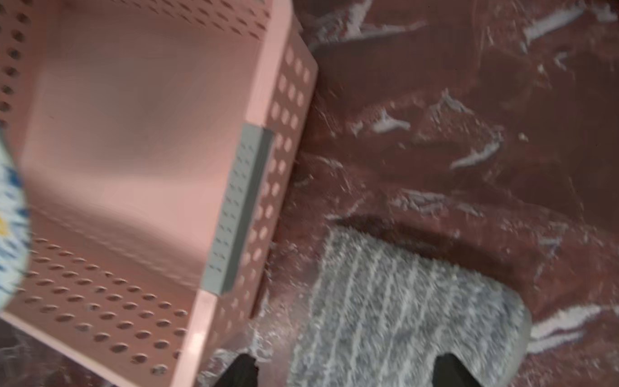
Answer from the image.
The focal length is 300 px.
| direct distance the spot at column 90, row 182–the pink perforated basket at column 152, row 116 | 86 mm |
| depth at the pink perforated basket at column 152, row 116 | 274 mm |
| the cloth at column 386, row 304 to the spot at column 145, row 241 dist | 210 mm |
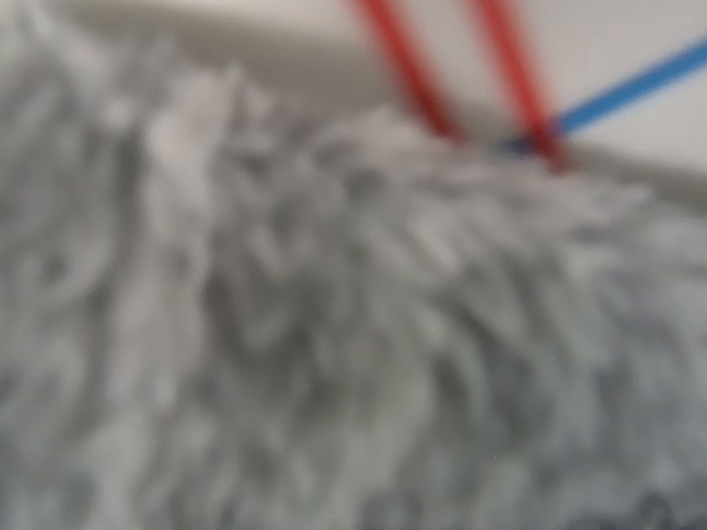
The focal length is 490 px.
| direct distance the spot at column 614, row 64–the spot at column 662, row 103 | 8 mm |
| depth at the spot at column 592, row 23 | 62 mm |
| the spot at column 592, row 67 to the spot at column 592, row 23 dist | 5 mm |
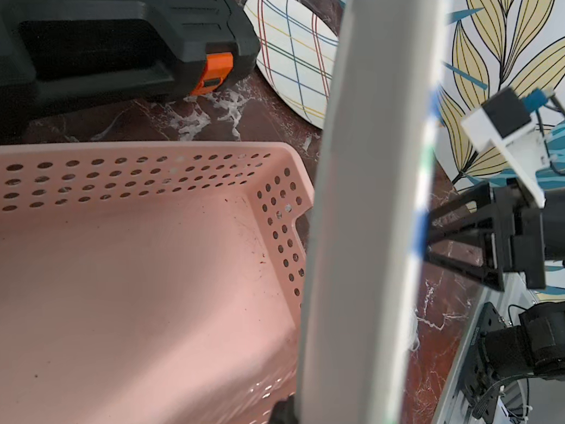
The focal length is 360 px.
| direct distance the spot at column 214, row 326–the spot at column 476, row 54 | 694 mm |
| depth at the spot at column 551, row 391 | 653 mm |
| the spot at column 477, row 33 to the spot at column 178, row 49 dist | 615 mm |
